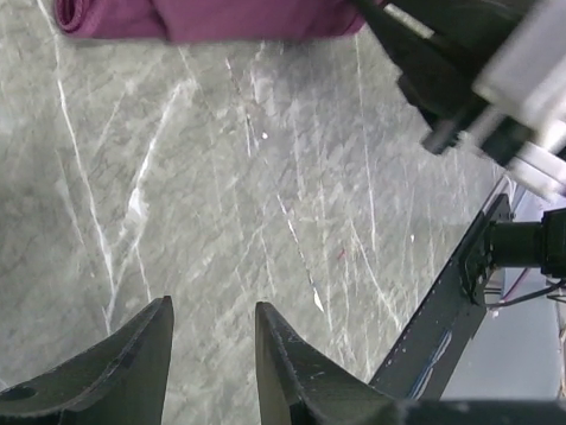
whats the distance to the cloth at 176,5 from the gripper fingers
approximately 7.6in
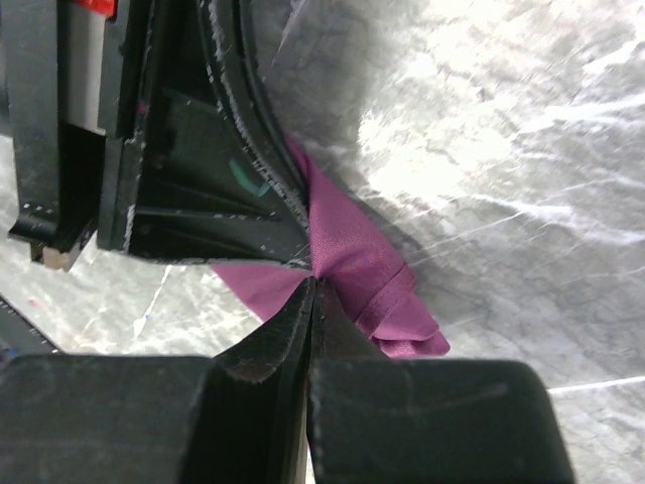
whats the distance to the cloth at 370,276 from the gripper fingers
approximately 0.8in
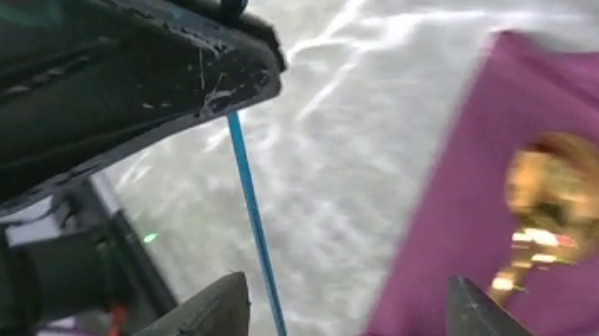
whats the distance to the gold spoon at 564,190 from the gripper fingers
approximately 3.8in
